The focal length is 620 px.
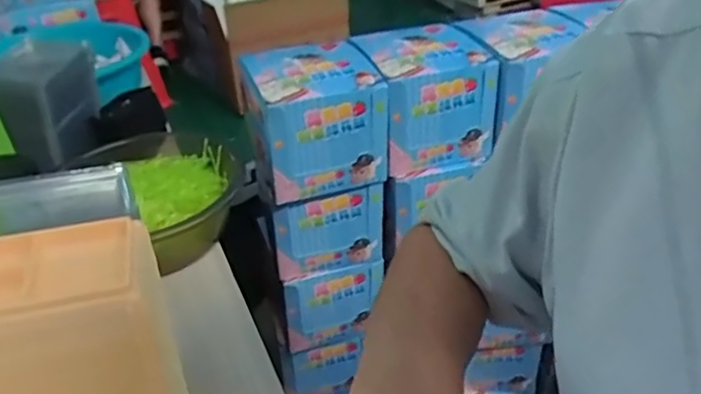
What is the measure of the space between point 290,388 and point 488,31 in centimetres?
59.5

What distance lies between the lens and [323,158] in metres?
0.740

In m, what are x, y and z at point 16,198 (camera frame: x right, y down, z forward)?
(-0.260, 0.002, 0.480)

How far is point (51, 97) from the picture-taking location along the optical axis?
0.689 meters

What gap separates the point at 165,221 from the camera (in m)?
0.652

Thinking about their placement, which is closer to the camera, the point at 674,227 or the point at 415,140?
the point at 674,227

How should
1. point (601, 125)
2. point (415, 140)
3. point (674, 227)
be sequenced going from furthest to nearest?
point (415, 140), point (601, 125), point (674, 227)

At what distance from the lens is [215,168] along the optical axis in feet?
2.403

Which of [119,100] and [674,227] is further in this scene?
[119,100]

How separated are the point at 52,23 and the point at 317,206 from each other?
2.268 ft

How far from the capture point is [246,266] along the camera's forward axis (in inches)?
41.63

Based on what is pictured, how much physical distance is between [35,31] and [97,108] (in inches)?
13.34

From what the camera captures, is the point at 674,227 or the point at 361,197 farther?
the point at 361,197

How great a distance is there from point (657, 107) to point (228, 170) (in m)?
0.575

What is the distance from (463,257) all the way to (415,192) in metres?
0.433

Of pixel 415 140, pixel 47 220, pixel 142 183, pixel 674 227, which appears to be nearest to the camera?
pixel 674 227

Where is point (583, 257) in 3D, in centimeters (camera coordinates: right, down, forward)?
(10.5, 2.7, 27.8)

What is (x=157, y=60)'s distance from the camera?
2630 millimetres

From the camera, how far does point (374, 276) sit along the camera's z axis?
0.870m

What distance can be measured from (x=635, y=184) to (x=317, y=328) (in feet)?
2.211

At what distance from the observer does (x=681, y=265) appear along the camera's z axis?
0.237 metres

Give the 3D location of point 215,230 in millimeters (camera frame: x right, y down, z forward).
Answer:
(-147, 36, 669)

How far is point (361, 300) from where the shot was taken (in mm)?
880
